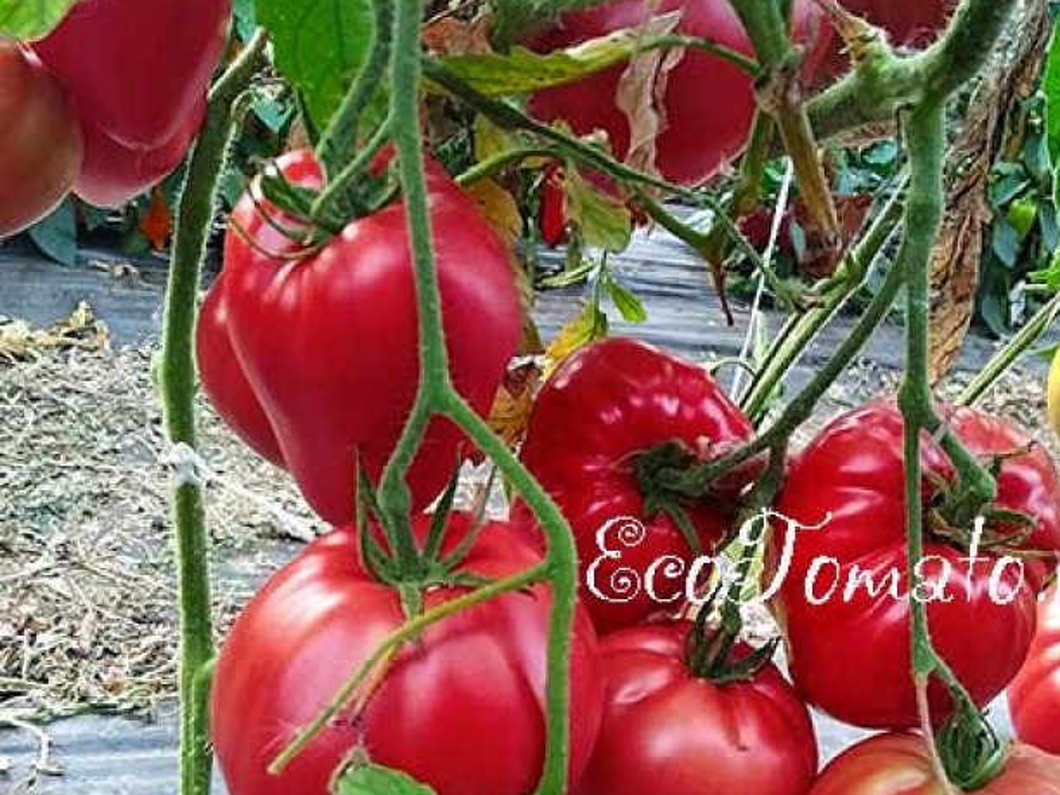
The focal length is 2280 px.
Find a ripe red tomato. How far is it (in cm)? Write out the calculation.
Position in the image: (406, 717)
Endpoints: (226, 780), (589, 627)
Span in pixels = sqrt((589 - 226)^2 + (780 - 627)^2) = 394 px
Physical span ≈ 9.7 cm
Distance = focal length * physical span / span in pixels = 2280 * 9.7 / 394 = 56.1 cm
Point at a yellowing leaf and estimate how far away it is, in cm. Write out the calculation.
Position in the image: (539, 64)
Endpoints: (447, 70), (634, 45)
Span in pixels = sqrt((634 - 447)^2 + (70 - 45)^2) = 189 px
Physical span ≈ 4.9 cm
Distance = focal length * physical span / span in pixels = 2280 * 4.9 / 189 = 59.1 cm
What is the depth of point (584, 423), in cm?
71.8
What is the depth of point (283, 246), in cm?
59.7
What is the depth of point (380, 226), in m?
0.580
